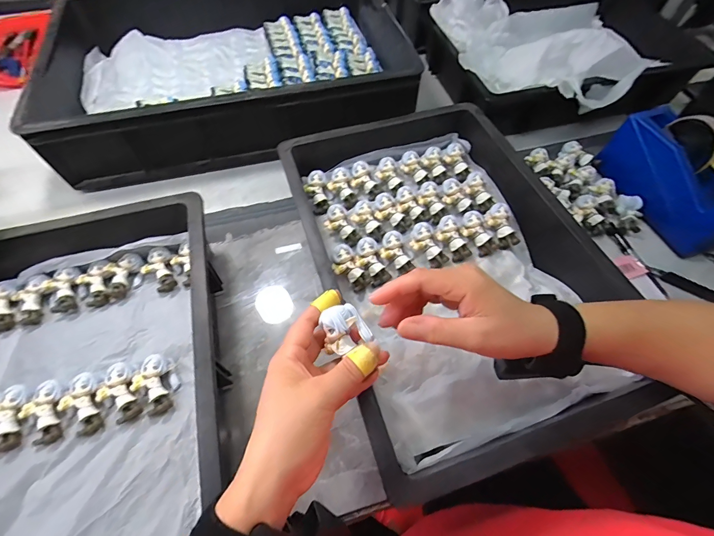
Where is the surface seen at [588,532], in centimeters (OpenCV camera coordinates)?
(15.6, 17.8, 22.8)

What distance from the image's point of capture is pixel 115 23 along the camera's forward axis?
2.119ft

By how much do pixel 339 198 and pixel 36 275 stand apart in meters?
0.405

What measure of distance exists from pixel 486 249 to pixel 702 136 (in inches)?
10.62

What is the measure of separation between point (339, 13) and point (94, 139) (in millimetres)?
546

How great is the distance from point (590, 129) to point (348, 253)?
0.468m

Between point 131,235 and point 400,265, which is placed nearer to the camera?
point 400,265

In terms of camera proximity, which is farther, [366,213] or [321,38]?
[321,38]

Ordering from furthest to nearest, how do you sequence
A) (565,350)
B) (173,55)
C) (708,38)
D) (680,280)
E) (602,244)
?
1. (173,55)
2. (708,38)
3. (602,244)
4. (680,280)
5. (565,350)

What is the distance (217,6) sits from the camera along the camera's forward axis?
665 mm

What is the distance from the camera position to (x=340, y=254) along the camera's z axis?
16.60 inches

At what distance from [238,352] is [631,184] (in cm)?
57.8

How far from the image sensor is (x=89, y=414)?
0.353m

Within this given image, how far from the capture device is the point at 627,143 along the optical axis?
0.470 metres

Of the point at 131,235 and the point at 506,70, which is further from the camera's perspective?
the point at 506,70

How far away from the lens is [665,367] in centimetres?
26.5

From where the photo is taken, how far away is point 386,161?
0.507 metres

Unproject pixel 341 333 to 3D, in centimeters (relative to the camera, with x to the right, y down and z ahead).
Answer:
(-1.2, 5.1, 26.4)

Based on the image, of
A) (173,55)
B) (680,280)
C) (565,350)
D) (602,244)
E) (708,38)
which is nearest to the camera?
(565,350)

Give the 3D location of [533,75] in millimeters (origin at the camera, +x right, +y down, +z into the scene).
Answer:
(310, -336, 592)

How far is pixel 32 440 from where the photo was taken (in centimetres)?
35.0

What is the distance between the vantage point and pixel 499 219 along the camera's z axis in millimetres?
452

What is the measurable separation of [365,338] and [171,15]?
0.765 meters
